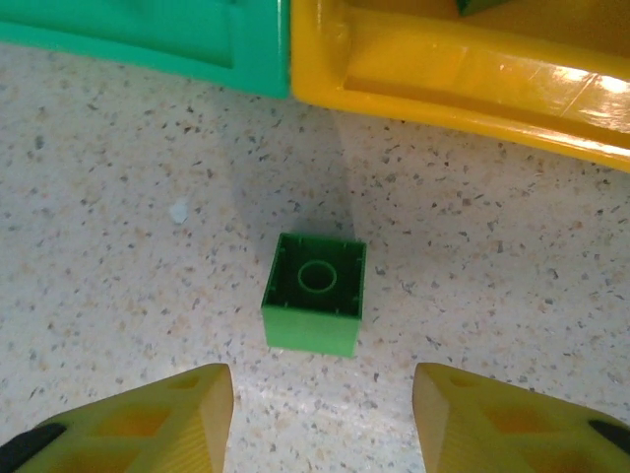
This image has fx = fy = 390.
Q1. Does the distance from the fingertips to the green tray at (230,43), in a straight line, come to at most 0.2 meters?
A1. Yes.

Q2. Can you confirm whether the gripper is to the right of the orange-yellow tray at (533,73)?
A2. No.

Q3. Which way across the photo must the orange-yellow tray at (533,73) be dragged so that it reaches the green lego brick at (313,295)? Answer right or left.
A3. left

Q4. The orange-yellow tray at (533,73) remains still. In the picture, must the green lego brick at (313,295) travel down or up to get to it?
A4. up

